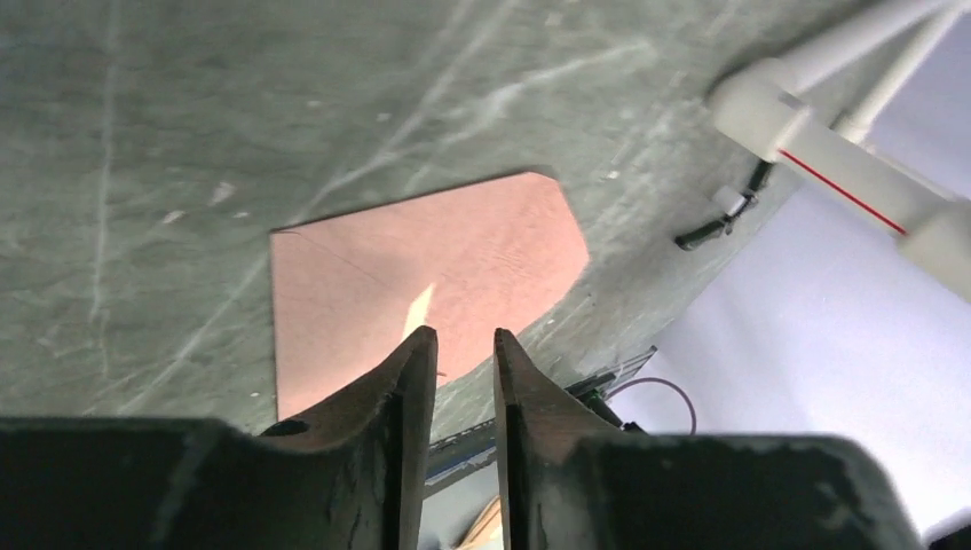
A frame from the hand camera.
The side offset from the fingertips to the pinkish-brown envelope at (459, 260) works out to 0.006 m left.
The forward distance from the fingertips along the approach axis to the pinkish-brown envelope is 0.071 m.
